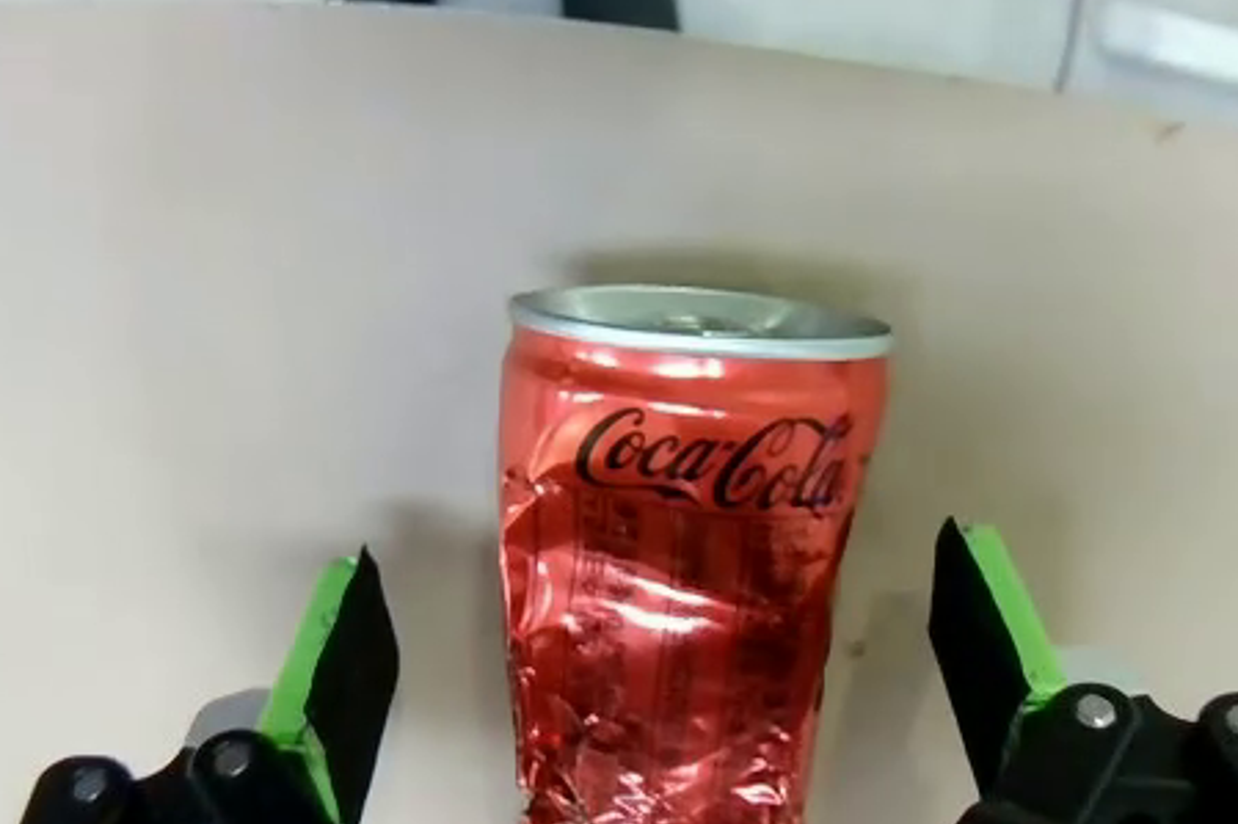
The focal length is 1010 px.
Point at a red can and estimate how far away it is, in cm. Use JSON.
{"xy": [690, 431], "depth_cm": 10.9}
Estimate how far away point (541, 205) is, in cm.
15.2
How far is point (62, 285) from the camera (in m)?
0.161
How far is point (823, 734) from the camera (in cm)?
16.2
